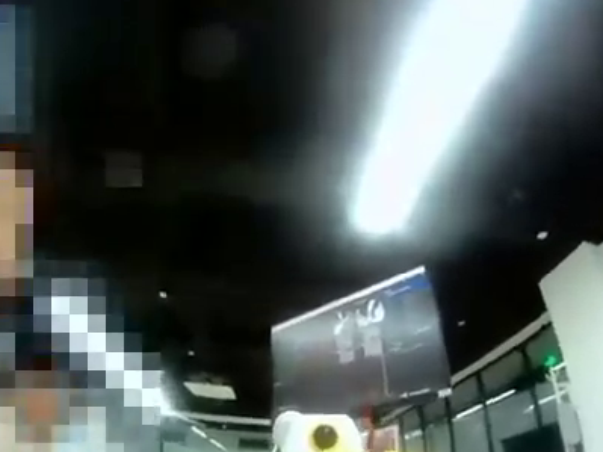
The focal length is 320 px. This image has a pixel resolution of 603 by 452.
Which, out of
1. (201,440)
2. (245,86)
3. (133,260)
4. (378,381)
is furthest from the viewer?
(201,440)

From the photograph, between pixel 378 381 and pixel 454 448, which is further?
pixel 454 448

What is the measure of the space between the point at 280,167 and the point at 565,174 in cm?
201.9

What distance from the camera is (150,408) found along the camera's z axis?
14.176ft

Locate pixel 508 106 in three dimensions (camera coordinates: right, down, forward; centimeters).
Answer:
(116.5, -80.9, 155.3)

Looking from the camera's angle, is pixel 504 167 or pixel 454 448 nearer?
pixel 504 167

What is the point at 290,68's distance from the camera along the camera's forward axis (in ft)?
5.48

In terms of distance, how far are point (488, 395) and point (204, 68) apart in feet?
15.62

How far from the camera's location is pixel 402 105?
4.981ft

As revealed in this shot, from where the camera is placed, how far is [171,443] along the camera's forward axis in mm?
4317

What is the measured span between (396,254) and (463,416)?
10.697 ft

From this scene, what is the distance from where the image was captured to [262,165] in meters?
2.12

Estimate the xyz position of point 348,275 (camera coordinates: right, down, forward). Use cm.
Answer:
(40.5, 43.3, 272.7)

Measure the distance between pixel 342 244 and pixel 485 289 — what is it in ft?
4.98

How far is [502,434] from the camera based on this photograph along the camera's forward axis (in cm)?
280.3

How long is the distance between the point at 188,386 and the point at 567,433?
17.745 ft

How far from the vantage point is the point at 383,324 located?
2.524 feet

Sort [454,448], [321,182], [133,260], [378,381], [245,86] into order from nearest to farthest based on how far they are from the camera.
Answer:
[378,381]
[245,86]
[321,182]
[133,260]
[454,448]

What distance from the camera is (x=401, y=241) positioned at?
2415 millimetres

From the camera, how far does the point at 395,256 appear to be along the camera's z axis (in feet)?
8.32

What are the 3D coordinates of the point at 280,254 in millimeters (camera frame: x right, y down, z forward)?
(-174, 232, 2632)

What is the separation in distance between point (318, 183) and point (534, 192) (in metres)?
1.57

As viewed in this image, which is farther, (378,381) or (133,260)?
(133,260)
